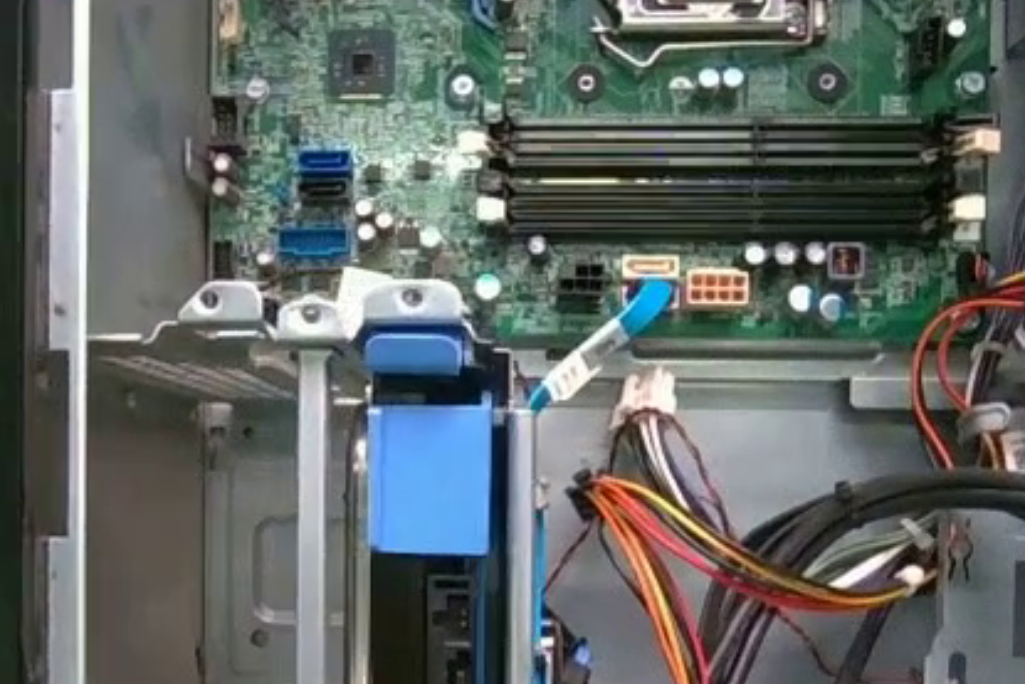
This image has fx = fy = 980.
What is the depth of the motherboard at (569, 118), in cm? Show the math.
Physical span ≈ 24.0 cm
Edges: (213, 118), (989, 118)
Span in the image = 989 − 213 = 776 px
Distance = focal length × physical span ÷ span in the image = 980 × 24.0 ÷ 776 = 30.3 cm
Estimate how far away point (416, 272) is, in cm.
31.7
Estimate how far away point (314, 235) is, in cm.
31.6
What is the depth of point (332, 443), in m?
0.184
